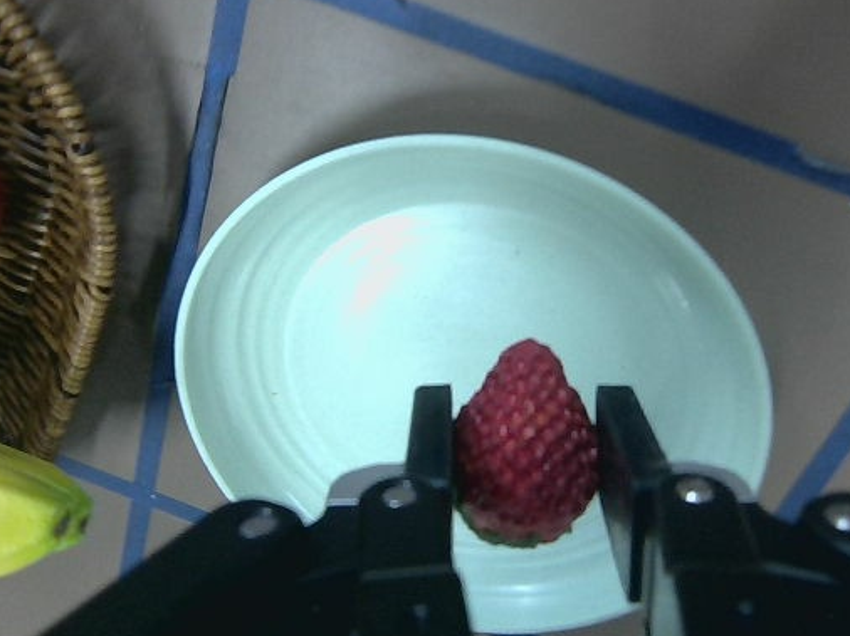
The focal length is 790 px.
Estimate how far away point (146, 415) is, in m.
0.321
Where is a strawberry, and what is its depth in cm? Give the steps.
Location: (526, 447)
Edges: (525, 341), (525, 546)
Apparent size = 546 - 341 = 205 px
Actual size: about 3.9 cm
Distance from the camera = focal length * actual size / apparent size = 790 * 3.9 / 205 = 15.0 cm
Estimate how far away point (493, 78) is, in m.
0.239
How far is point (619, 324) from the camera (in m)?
0.259
